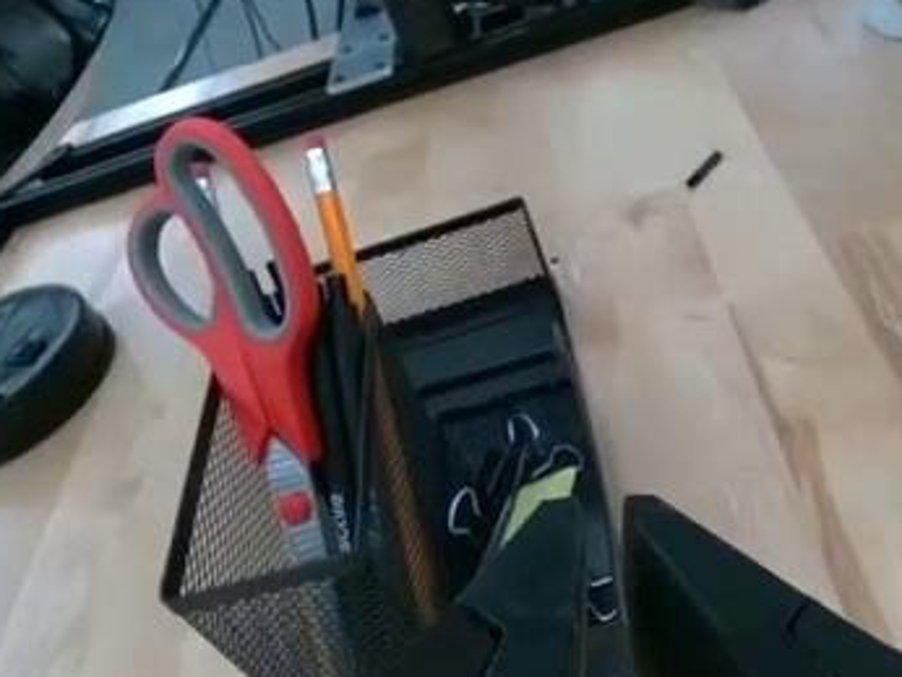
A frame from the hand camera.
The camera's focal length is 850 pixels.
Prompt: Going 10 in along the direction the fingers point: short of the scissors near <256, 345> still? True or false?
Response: false

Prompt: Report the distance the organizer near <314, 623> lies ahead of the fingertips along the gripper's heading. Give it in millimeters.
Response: 81 mm

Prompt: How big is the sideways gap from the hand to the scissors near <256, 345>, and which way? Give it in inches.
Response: 3.2 in to the left

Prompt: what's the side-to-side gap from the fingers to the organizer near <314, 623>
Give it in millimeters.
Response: 61 mm to the left

